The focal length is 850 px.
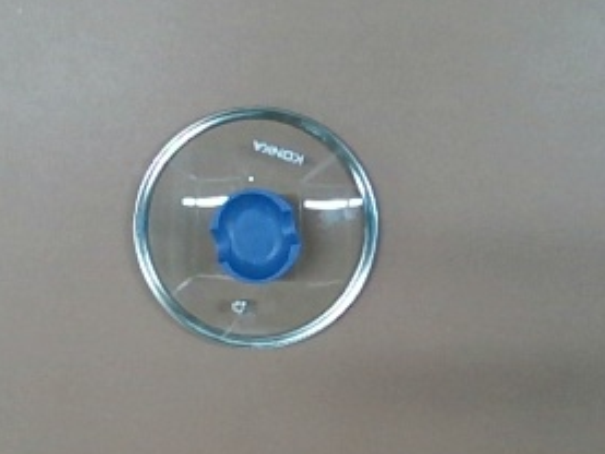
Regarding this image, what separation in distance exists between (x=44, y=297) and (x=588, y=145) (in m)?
0.402

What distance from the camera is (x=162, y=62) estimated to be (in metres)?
0.594

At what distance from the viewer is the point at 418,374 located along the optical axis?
625 millimetres

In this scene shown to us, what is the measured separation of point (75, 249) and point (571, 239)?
35.5cm

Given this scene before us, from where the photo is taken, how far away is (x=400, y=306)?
62.0 cm

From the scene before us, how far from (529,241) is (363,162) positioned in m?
0.132

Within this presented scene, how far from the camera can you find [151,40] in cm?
59.3

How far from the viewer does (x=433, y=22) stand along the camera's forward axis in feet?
1.978

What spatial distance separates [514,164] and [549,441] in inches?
8.17

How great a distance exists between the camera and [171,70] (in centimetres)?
59.6

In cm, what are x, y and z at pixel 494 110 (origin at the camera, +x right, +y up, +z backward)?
(13.2, 7.9, -61.1)

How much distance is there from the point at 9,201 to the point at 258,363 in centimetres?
21.5

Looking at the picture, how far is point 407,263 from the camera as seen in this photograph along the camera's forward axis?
61.8cm

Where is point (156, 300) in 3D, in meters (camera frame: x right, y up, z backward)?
(-0.107, -0.054, -0.609)

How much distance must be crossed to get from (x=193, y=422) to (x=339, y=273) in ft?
0.509

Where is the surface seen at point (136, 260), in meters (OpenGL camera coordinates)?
(-0.121, -0.025, -0.606)

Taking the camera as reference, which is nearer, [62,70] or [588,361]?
[62,70]

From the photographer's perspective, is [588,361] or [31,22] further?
[588,361]

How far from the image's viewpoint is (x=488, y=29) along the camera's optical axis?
0.605m

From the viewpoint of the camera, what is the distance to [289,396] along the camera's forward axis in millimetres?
622
